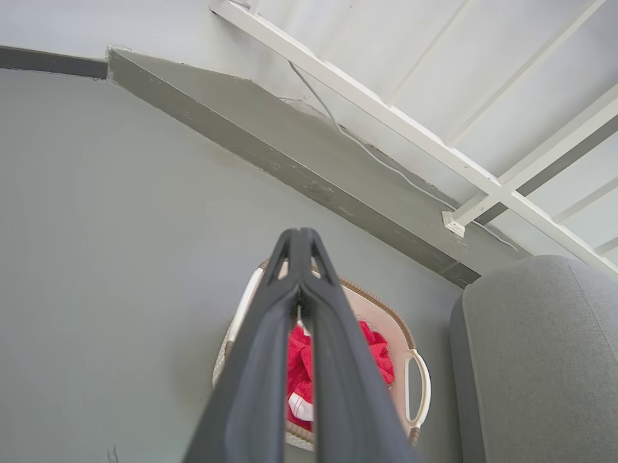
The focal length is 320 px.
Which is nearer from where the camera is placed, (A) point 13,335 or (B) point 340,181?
(A) point 13,335

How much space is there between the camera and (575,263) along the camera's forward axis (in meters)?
0.579

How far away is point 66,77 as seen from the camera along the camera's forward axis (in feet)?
2.042

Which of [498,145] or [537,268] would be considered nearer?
[537,268]

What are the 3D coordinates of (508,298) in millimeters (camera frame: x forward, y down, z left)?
(600, 124, -368)

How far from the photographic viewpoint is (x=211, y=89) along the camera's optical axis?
744 millimetres

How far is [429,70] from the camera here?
34.68 inches

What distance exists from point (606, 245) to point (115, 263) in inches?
49.09

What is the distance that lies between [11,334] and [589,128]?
1.119 m

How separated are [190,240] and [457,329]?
572 mm

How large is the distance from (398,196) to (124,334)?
2.433ft

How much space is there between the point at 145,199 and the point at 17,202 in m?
0.190

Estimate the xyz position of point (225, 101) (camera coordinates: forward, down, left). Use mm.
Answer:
(746, -322, 205)

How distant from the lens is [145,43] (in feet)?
2.159

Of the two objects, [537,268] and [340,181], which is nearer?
[537,268]

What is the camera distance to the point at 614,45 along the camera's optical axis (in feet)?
2.484

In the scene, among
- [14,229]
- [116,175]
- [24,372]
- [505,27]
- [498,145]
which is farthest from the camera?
[498,145]

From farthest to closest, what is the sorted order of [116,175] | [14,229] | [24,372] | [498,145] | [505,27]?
[498,145], [505,27], [116,175], [14,229], [24,372]

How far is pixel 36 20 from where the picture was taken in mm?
521

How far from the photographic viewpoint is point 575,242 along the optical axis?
893 millimetres

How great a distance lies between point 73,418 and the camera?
346 mm

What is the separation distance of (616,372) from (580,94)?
0.780m

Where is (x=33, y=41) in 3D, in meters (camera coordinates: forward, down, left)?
(0.549, -0.380, 0.548)
